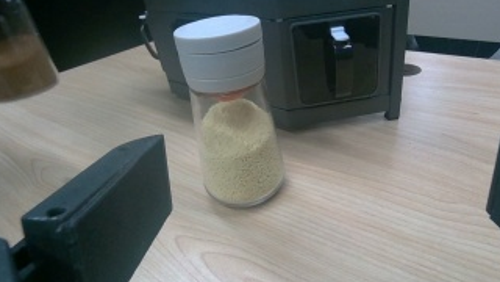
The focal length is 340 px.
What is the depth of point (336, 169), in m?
0.337
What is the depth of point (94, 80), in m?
0.650
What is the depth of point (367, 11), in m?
0.339
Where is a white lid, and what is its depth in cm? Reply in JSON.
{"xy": [219, 43], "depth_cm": 22.8}
